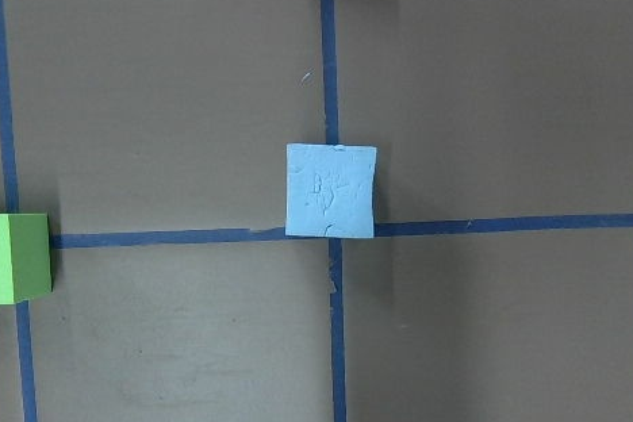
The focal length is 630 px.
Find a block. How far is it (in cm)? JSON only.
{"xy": [329, 177], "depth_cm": 40.8}
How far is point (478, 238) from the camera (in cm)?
46.9
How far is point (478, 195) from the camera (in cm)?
46.6
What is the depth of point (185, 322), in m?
0.478
